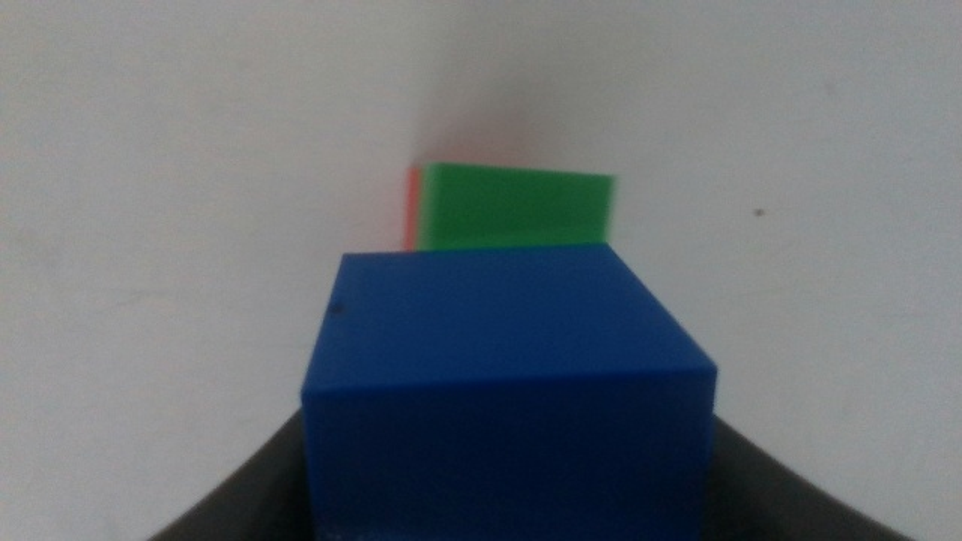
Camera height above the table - 27.4 cm.
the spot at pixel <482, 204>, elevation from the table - 5.4 cm.
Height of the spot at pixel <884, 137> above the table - 0.0 cm.
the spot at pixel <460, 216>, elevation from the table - 5.6 cm.
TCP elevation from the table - 16.2 cm.
